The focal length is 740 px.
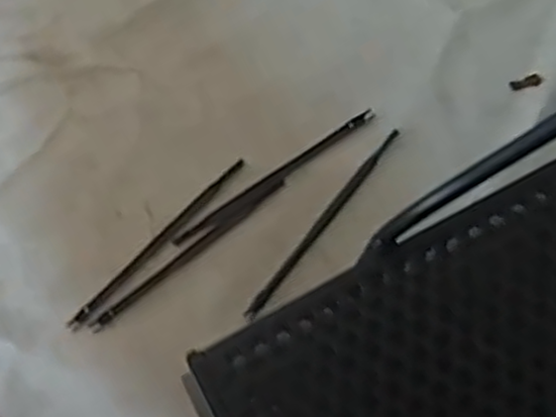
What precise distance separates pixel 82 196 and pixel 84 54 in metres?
0.087

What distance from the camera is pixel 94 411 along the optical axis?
0.397 meters

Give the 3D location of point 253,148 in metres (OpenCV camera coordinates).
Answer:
(-0.014, -0.034, 0.423)

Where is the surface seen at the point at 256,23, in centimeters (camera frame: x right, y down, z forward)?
(-1.2, -10.8, 43.3)

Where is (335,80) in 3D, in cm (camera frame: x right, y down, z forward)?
(3.3, -7.4, 42.9)

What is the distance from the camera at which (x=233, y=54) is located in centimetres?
43.1

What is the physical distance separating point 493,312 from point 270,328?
97mm

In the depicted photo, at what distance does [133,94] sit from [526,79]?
0.743 feet

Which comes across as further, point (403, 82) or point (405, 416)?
point (403, 82)

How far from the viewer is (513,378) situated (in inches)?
12.48

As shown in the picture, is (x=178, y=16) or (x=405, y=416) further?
(x=178, y=16)

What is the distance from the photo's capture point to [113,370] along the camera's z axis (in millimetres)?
401

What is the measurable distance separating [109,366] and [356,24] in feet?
0.782

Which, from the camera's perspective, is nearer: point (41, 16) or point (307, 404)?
point (307, 404)

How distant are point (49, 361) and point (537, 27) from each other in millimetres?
336

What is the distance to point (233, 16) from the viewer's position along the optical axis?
1.429ft

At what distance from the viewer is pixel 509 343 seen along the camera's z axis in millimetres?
322

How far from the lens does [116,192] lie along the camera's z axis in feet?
1.384

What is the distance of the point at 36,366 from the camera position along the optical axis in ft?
1.322

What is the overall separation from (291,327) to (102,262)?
5.54 inches

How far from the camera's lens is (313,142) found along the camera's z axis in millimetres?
426
